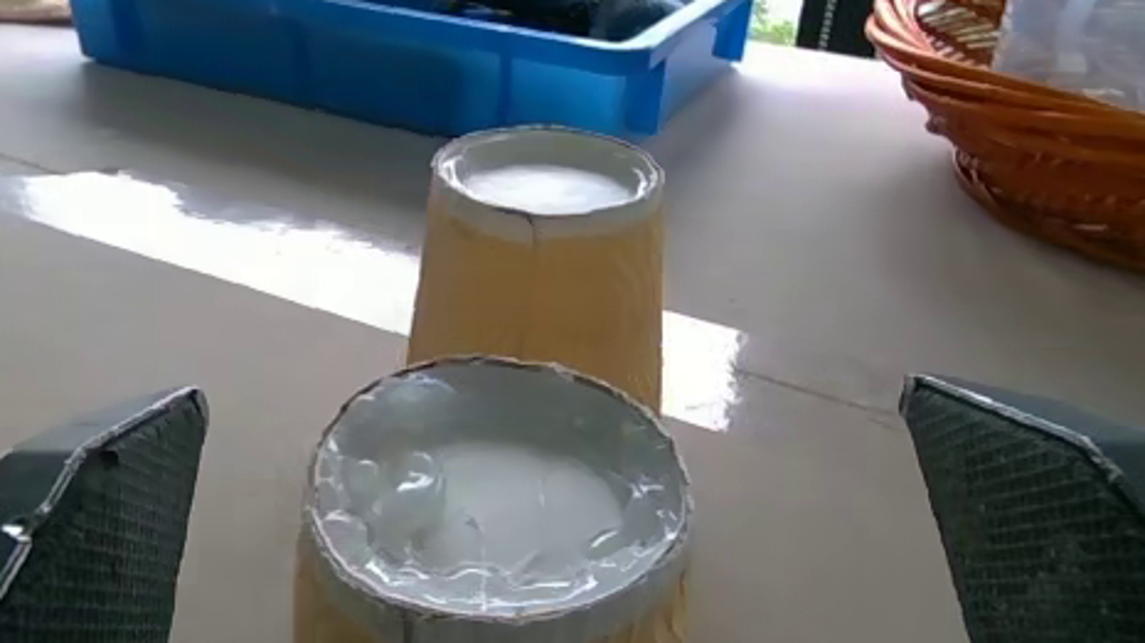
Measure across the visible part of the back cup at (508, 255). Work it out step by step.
Physical size ≈ 5.2 cm
Endpoints: (421, 244), (663, 275)
Apparent size = √((663 − 421)² + (275 − 244)²) = 244 px
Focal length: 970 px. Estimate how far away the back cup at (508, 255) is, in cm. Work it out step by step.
Distance from the camera = focal length × physical size / apparent size = 970 × 5.2 / 244 = 20.7 cm
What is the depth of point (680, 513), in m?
0.116
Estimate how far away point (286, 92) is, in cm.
48.1
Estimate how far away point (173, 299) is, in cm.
32.6
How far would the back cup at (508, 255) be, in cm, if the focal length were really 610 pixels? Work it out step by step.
Distance from the camera = focal length × physical size / apparent size = 610 × 5.2 / 244 = 13.0 cm
